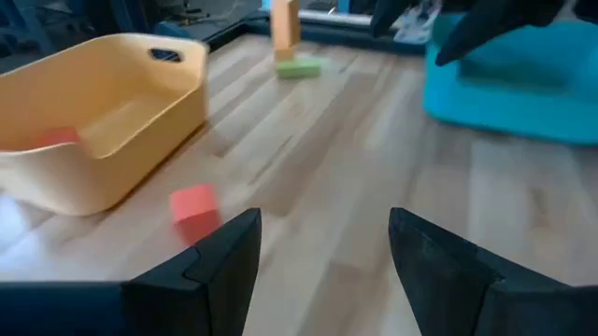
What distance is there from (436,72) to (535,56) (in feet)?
0.542

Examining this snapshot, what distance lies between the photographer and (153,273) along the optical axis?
6.1 centimetres

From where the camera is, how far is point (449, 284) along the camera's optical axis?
0.234 feet

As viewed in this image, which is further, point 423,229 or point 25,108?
point 25,108

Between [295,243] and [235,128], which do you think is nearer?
[295,243]

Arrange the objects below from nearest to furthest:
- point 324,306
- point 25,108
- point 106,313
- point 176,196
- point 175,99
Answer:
point 106,313
point 324,306
point 176,196
point 25,108
point 175,99

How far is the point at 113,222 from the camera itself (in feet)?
0.795

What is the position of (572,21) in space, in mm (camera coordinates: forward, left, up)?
(340, -307, 168)

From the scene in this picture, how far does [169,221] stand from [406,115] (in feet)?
0.901

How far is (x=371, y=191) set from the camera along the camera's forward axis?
10.31 inches

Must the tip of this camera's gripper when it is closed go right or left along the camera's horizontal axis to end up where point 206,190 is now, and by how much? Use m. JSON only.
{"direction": "left", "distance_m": 0.080}

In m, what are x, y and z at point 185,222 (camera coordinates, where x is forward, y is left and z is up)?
(0.209, 0.080, -0.036)

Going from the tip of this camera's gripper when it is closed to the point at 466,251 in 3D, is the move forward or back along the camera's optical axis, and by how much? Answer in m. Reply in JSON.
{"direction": "back", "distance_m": 0.037}

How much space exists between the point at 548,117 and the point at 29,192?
45.0 cm

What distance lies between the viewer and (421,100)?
0.377m

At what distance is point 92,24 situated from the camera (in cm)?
276.6

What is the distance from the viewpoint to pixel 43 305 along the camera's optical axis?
35mm

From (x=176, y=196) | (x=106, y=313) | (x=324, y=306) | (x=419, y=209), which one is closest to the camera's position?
(x=106, y=313)

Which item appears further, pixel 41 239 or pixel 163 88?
pixel 163 88

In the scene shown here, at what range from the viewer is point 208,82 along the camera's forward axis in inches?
16.82

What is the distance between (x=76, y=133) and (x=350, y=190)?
10.57 inches

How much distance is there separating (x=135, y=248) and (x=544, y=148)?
384mm

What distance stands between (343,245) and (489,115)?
0.702 feet

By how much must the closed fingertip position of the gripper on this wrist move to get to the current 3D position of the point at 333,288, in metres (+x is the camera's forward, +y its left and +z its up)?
(0.087, -0.011, -0.058)

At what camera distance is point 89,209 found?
0.787 feet

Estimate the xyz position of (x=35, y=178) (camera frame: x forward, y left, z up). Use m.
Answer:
(0.204, 0.181, -0.006)

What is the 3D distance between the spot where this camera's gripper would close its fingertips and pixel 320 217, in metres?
0.134
